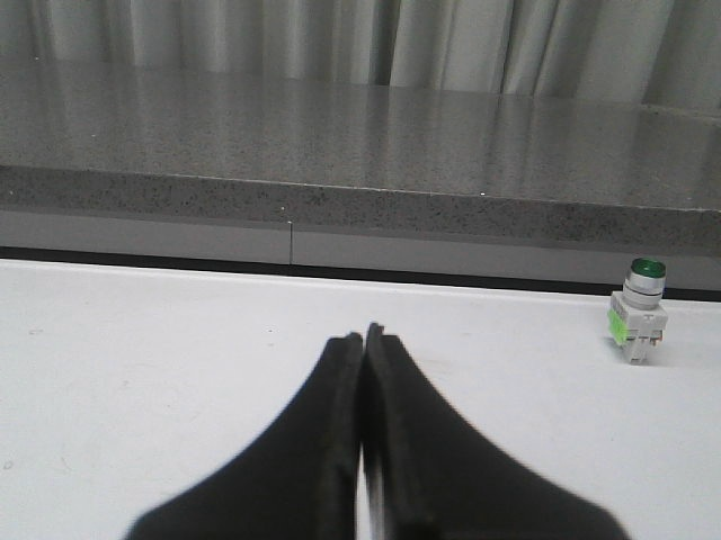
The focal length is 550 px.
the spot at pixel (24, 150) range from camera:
54.5 cm
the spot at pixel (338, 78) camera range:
105.0 cm
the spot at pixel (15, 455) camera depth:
32.7 cm
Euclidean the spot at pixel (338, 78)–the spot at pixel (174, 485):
86.5 cm
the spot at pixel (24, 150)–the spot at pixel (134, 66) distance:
56.7 cm
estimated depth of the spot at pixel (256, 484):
6.5 cm
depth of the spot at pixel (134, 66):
104.8 cm
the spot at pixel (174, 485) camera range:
31.6 cm
